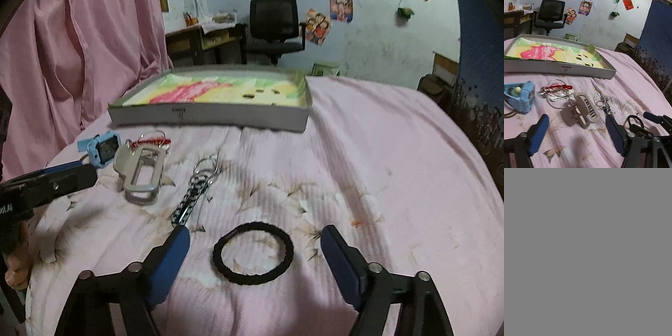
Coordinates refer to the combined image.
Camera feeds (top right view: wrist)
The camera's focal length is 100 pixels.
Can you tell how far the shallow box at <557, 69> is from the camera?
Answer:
22 cm
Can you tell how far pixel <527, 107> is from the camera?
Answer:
12 cm
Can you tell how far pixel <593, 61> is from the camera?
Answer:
39 cm
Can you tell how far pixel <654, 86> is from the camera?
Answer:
45 cm
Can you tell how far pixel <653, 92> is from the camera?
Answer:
40 cm
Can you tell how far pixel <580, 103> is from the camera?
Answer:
14 cm
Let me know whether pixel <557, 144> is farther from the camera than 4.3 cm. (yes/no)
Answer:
yes
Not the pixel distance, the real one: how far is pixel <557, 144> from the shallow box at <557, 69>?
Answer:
17 cm
